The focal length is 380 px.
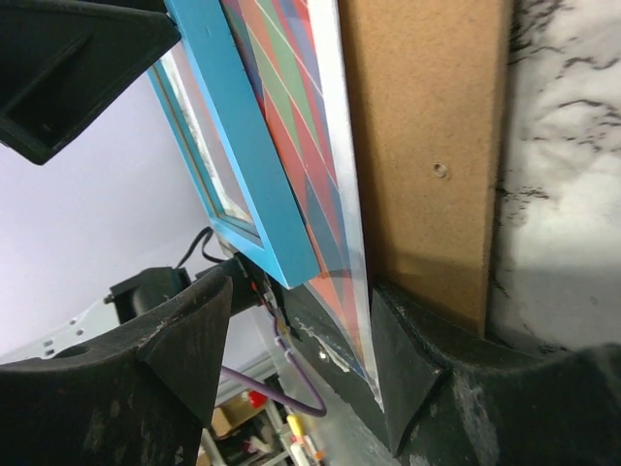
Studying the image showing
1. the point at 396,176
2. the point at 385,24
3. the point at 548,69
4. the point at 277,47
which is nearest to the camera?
the point at 548,69

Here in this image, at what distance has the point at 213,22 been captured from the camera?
0.564ft

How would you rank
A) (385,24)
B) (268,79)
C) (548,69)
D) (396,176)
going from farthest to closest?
1. (268,79)
2. (396,176)
3. (385,24)
4. (548,69)

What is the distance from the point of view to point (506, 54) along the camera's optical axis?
0.216 feet

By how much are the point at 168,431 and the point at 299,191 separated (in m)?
0.12

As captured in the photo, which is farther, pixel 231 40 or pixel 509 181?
pixel 231 40

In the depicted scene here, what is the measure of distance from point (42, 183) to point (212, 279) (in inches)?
24.80

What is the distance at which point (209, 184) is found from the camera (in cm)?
48.6

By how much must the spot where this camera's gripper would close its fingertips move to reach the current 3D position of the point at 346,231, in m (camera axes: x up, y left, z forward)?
(0.021, -0.018, -0.014)

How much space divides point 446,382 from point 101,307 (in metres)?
0.40

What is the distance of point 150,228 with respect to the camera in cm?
67.8

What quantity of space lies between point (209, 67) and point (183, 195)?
549 millimetres

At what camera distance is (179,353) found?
9.2cm

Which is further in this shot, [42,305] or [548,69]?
[42,305]

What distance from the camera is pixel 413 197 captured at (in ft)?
0.34

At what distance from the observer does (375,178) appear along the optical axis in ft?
0.38

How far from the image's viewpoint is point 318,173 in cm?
15.1

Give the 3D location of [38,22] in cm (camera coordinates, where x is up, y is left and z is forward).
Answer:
(8.6, 11.1, 15.1)

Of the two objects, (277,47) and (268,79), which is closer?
(277,47)

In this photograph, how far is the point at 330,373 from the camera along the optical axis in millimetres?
314

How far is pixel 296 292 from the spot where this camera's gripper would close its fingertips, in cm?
15.6

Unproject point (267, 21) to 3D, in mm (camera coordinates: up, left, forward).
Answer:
(78, 17, 137)

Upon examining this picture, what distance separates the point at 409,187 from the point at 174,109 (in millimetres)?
448

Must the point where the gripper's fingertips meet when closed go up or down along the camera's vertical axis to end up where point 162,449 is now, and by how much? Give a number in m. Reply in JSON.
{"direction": "down", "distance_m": 0.027}

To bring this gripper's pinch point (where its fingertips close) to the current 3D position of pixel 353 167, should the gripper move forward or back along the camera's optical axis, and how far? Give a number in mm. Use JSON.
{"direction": "back", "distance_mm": 33}

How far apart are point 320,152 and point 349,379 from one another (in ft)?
0.59

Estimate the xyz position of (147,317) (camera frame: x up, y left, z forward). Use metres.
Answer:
(-0.022, 0.044, 0.100)
